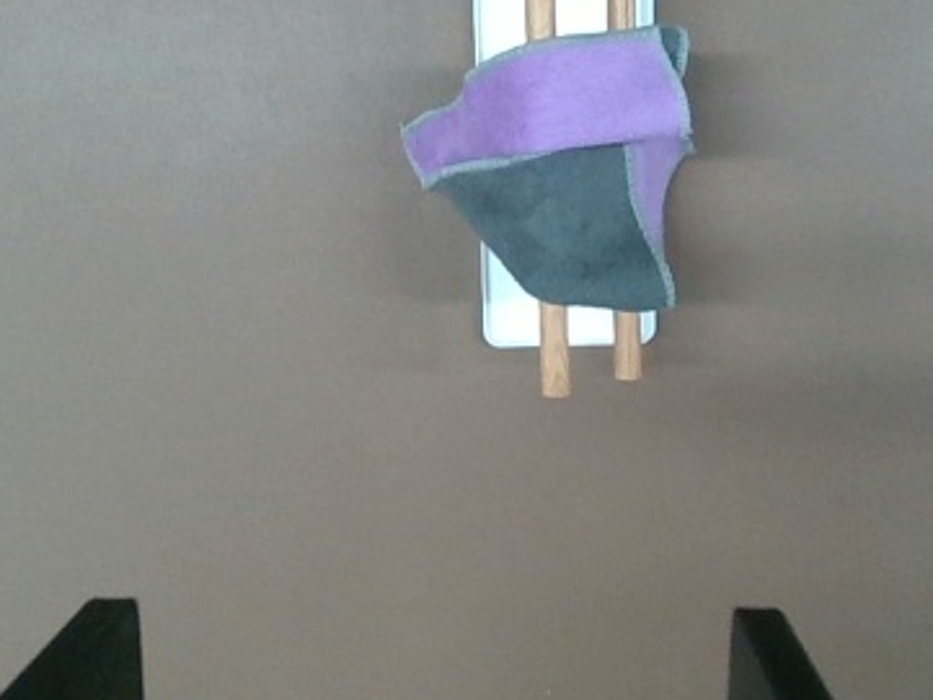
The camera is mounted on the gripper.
The real width of the towel is roughly fourteen centimetres.
From the look of it, the towel is forty-seven centimetres from the camera.
